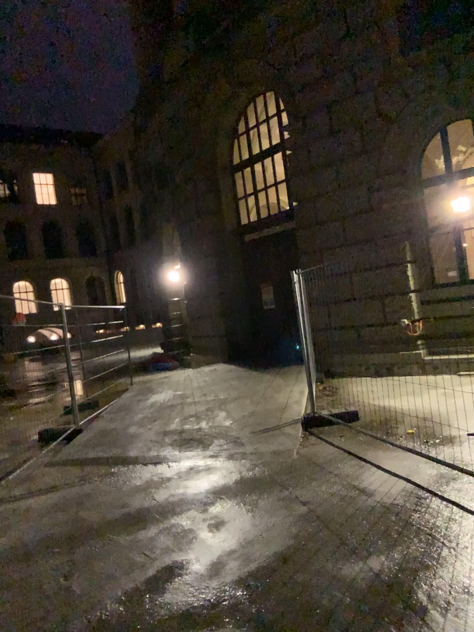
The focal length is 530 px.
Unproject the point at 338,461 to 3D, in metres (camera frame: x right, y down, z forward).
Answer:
(0.92, 1.38, 4.75)

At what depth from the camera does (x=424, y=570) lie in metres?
2.79

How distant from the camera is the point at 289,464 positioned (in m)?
4.88

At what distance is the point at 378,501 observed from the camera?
147 inches

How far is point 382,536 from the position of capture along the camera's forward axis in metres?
3.21

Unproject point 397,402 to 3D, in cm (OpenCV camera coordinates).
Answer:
(143, 82, 465)

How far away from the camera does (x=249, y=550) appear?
126 inches

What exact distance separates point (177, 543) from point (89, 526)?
0.88 m

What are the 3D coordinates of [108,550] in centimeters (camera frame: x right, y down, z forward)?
(-83, 158, 344)

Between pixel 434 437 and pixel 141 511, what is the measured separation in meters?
2.42

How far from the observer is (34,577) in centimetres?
318

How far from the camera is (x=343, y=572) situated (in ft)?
9.29

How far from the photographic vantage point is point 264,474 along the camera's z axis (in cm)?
467

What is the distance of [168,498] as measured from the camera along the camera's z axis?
4.31m
